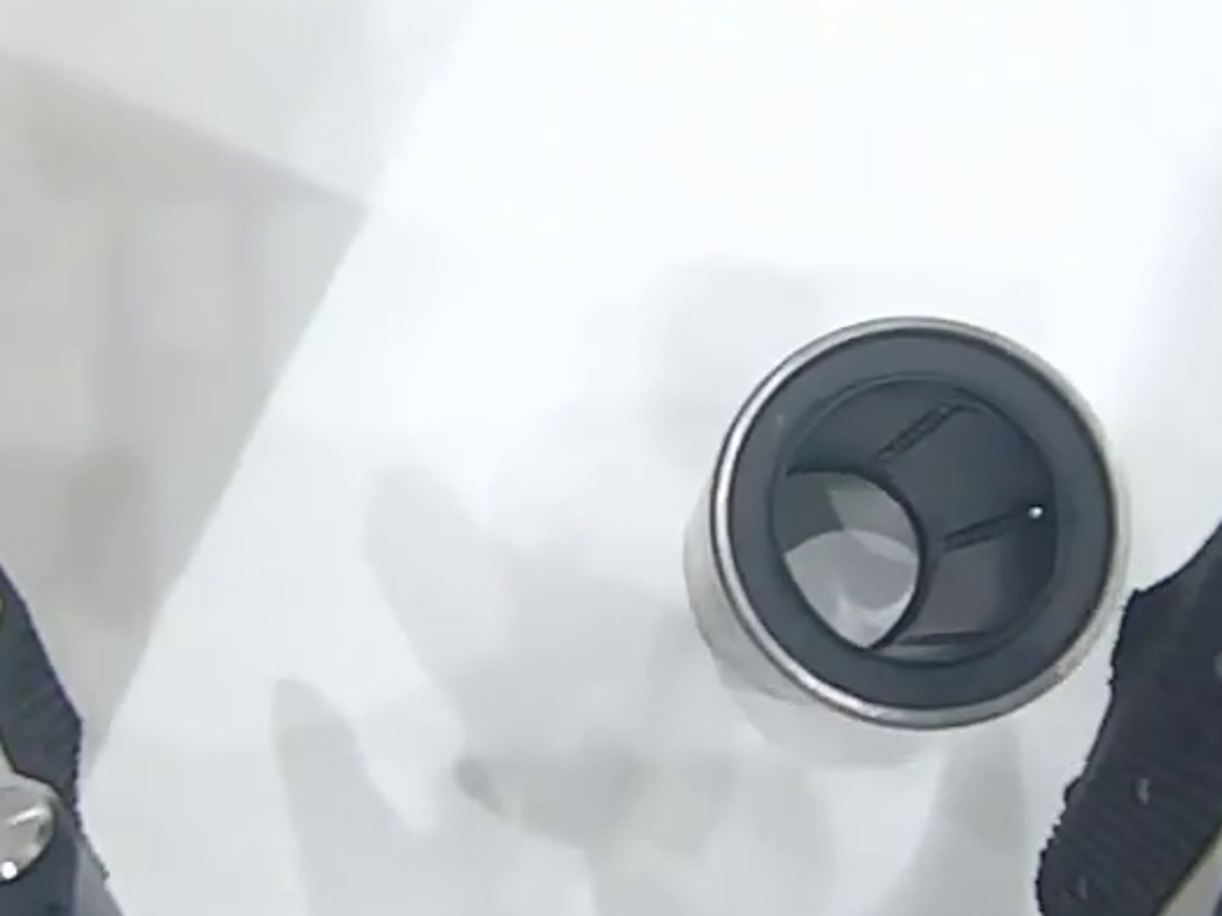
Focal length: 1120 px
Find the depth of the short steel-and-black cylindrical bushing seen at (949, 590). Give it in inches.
~6in
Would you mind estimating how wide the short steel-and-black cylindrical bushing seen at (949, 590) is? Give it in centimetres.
~5cm
